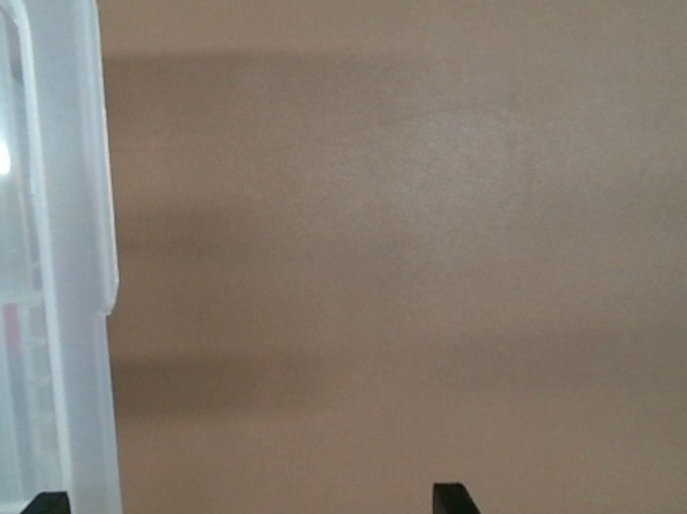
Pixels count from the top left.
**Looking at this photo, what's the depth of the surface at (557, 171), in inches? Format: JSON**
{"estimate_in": 13.7}

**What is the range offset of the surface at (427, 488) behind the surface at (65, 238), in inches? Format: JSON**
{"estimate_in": 7.5}

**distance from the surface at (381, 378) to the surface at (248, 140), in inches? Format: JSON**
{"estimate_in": 6.0}

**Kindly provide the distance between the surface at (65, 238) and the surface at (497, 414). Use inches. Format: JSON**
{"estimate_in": 10.7}

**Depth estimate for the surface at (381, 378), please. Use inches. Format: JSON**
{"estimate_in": 13.6}

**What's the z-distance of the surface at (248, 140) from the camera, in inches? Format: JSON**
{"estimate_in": 12.7}

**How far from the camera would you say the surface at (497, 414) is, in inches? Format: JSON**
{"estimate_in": 14.0}

